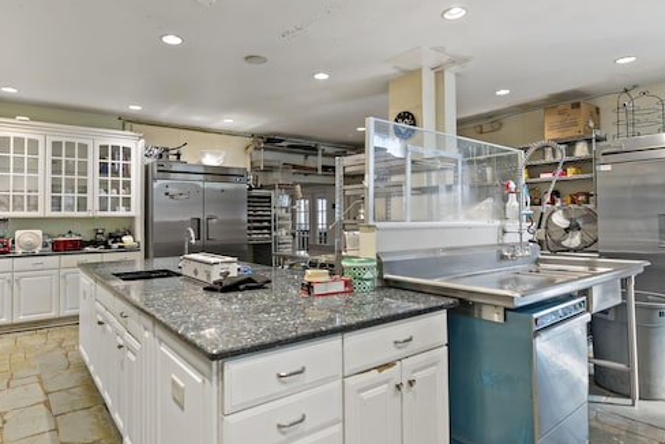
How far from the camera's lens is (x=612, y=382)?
9.89ft

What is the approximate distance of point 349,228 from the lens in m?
2.34

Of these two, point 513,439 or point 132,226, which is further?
point 132,226

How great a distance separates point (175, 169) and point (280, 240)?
2002 millimetres

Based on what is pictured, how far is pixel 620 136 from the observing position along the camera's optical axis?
189 inches

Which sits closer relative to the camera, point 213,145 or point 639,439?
point 639,439

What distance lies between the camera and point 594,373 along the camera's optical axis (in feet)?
10.4

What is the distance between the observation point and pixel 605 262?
297 cm

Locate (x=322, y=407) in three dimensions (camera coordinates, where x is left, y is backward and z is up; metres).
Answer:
(0.04, -1.42, -0.63)

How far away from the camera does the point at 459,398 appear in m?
1.99

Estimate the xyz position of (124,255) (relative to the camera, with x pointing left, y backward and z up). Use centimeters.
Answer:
(259, -497, -41)

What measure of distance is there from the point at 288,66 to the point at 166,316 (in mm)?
2801

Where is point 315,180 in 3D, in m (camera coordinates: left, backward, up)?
(0.32, -7.31, 0.75)

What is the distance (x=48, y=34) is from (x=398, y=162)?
9.04ft

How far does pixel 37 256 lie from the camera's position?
439 cm

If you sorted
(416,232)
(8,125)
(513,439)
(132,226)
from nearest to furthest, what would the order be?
(513,439), (416,232), (8,125), (132,226)

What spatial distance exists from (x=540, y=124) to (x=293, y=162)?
12.6 ft

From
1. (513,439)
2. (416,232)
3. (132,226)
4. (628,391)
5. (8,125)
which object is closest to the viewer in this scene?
(513,439)

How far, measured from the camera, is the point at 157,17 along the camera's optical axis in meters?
2.70

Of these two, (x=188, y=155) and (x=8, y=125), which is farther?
(x=188, y=155)

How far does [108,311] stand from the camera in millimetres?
2320

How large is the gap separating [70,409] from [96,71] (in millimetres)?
2871

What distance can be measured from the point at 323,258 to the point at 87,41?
248 cm
